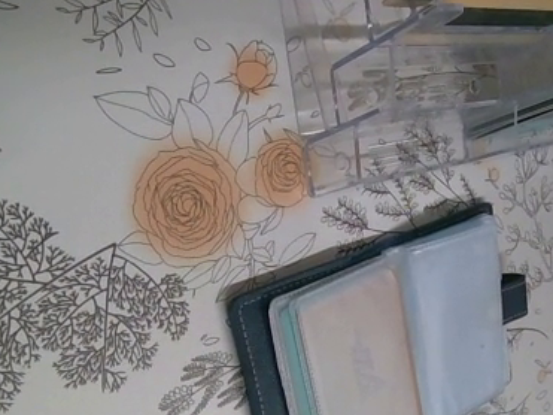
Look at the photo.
which is nearer, the card holder at pixel (x=452, y=333) or point (x=178, y=38)
point (x=178, y=38)
At what distance from the camera does the desk at pixel (x=36, y=132) appear? I need it in cm. Number only.
18.0
Work out how far point (x=66, y=38) is from the camera's viewpoint. I need it in cm. Number only.
18.5
Determine the distance from the desk at pixel (x=36, y=132) to point (x=370, y=302). I need it in cm. Number only.
13.7
How far from the camera would you say point (x=456, y=76) is? I need it in cm. Number only.
28.1
Looking at this photo, what's the depth of point (x=370, y=302)? I need it in cm. Number only.
23.8
I'm wondering how far the card holder at pixel (x=452, y=333) is from point (x=456, y=76). I need it in cm. Number only.
12.4
What's the z-distance of point (x=251, y=54) from the camera? I need it in cm. Number only.
22.0
